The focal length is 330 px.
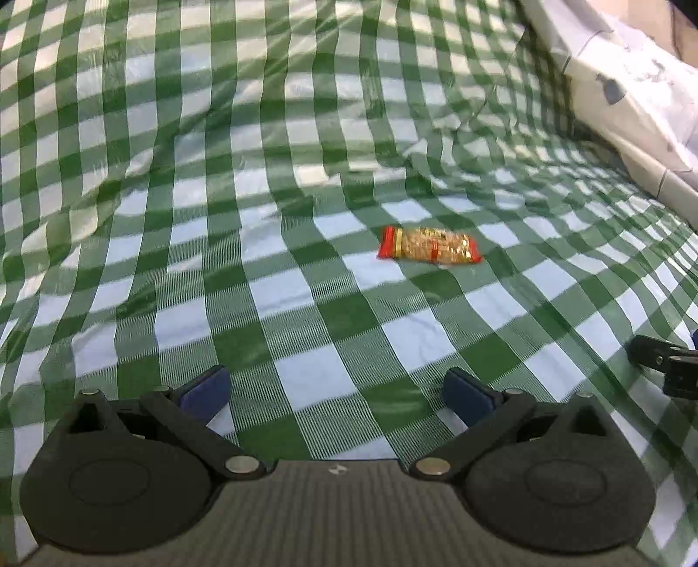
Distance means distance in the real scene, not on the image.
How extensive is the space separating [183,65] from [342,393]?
33.3 cm

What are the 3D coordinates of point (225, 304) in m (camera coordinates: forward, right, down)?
(0.177, -0.065, 0.007)

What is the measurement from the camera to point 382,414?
132 mm

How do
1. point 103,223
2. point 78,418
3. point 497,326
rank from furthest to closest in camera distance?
1. point 103,223
2. point 497,326
3. point 78,418

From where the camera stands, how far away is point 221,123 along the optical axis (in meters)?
0.280

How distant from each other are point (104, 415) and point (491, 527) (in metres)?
0.094

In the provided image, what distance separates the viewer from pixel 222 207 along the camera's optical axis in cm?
26.5

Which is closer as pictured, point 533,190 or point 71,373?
point 71,373

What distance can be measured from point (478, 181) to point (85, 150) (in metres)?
0.414

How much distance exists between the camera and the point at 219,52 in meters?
0.250

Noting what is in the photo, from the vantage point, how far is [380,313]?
17.6 cm

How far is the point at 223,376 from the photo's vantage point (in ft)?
0.426

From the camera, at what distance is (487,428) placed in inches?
2.82

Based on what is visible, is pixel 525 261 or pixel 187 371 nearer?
pixel 187 371

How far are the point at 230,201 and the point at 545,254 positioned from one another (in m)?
0.270

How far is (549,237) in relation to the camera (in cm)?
23.6

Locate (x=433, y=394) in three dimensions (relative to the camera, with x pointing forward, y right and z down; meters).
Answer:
(0.139, 0.043, 0.047)

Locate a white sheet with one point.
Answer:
(632, 87)
